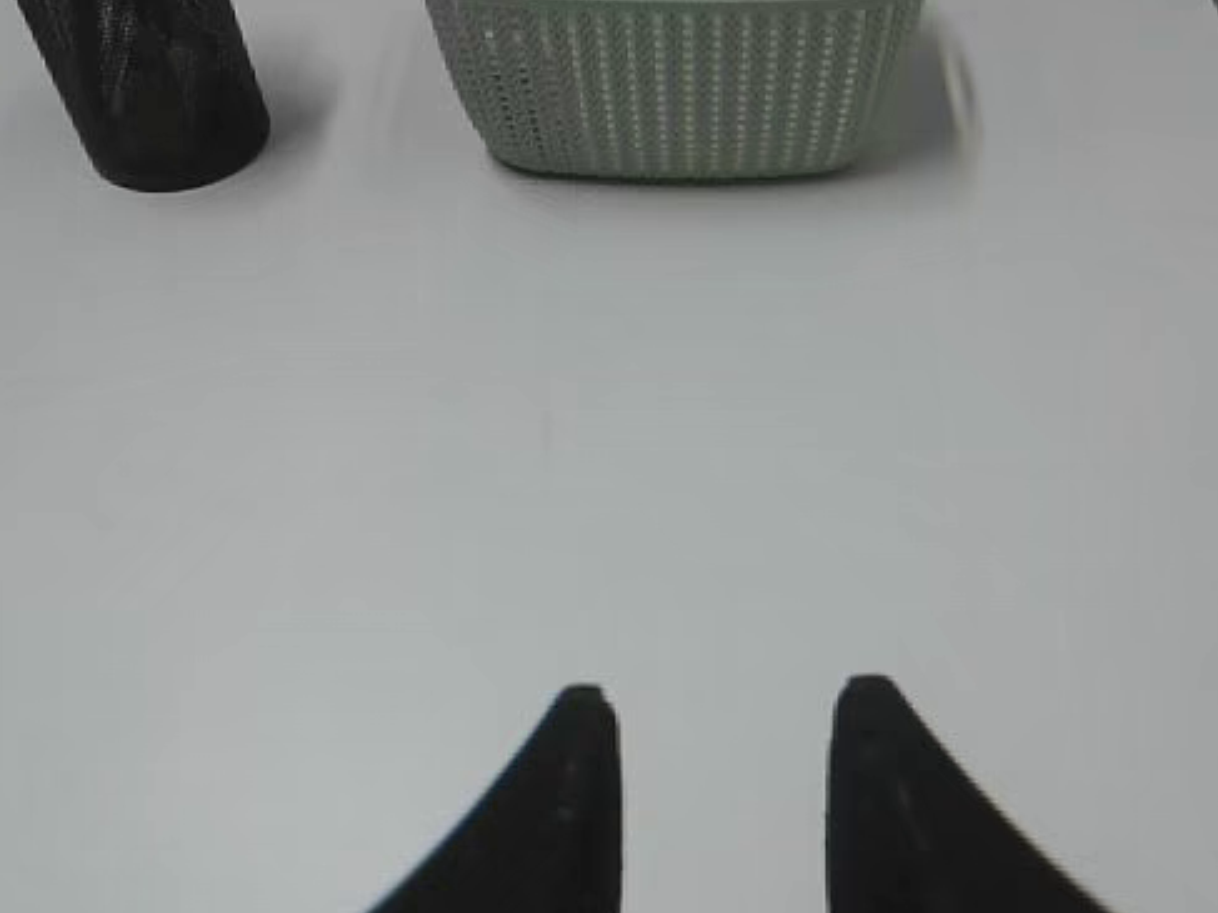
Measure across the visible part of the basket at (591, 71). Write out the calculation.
Real size ≈ 16.8 cm
Opposite edges: (451, 75), (891, 75)
Apparent size = 891 - 451 = 440 px
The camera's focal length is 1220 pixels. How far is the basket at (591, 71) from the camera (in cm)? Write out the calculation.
Depth = focal length · real size / apparent size = 1220 · 16.8 / 440 = 46.6 cm
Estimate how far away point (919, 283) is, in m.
0.469
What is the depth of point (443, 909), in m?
0.079
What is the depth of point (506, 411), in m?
0.427
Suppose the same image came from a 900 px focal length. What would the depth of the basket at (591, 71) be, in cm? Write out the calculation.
Depth = focal length · real size / apparent size = 900 · 16.8 / 440 = 34.4 cm
